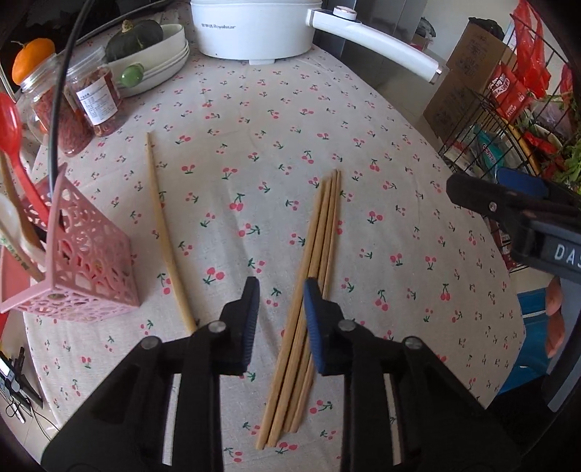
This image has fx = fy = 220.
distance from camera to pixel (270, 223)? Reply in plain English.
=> From where the picture was taken, pixel (270, 223) is about 18.5 cm away.
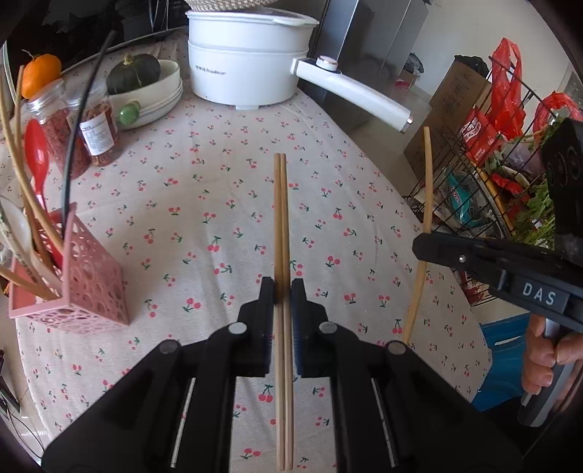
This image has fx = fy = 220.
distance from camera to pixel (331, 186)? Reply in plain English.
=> From where the picture was taken, pixel (331, 186) is about 29.6 cm away.
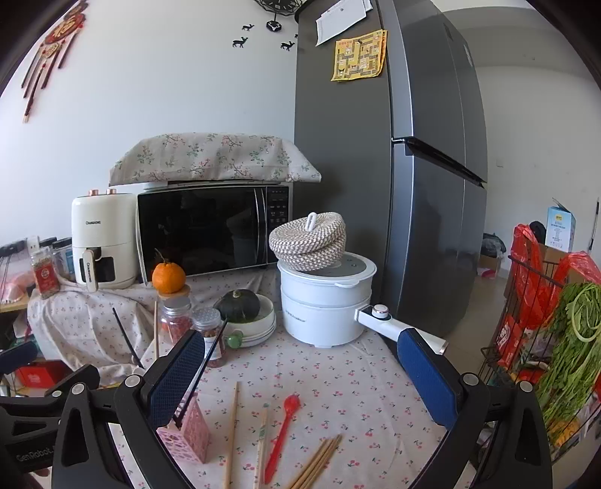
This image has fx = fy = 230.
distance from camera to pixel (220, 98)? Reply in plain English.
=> From where the picture was taken, pixel (220, 98) is about 74.0 cm away.
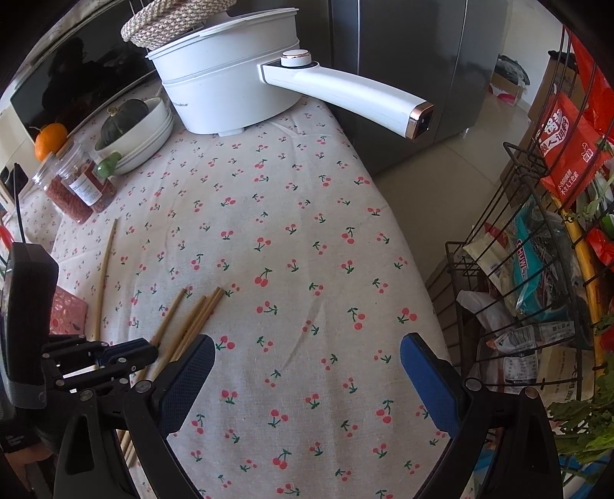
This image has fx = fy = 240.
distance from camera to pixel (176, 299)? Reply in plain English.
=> From where the picture was taken, pixel (176, 299) is about 20.3 cm away.
